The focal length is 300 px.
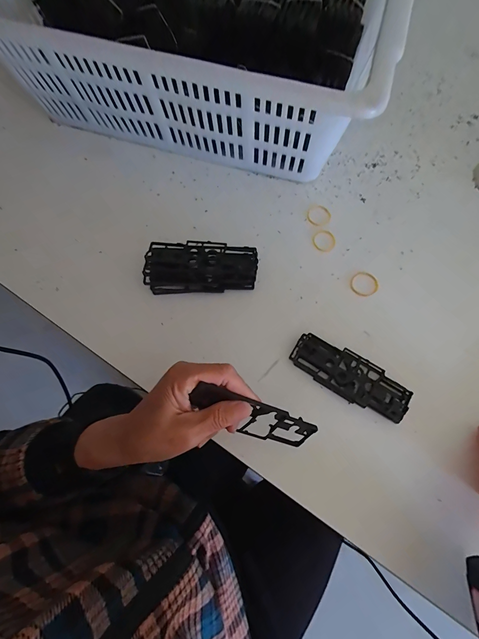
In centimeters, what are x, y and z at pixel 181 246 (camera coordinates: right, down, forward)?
(-6.8, -8.6, 34.8)

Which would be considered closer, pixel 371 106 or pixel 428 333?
pixel 371 106

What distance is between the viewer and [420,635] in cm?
78.3

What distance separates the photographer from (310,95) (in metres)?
0.283

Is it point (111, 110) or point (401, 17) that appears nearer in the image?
point (401, 17)

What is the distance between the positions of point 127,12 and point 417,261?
0.486 m

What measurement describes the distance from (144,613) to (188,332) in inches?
10.59

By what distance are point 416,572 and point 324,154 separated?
0.465 meters

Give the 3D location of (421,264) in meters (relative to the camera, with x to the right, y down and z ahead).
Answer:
(0.225, -0.068, 0.366)

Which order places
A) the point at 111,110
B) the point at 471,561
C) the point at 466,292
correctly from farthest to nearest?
the point at 111,110
the point at 466,292
the point at 471,561

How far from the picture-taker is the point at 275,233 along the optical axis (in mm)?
383

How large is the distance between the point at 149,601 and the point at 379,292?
363mm

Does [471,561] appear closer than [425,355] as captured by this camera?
Yes

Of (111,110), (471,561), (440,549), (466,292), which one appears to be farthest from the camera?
(111,110)

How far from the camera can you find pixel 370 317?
34.8 centimetres

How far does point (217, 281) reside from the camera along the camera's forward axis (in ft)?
1.117

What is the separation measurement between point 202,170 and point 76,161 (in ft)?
0.641

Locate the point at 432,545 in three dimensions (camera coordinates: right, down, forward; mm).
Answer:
(194, 228, 297)

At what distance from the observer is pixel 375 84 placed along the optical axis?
276mm

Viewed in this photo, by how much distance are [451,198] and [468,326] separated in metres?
0.186

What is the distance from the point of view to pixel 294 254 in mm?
372

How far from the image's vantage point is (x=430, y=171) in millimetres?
418

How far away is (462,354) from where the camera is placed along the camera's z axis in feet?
1.099
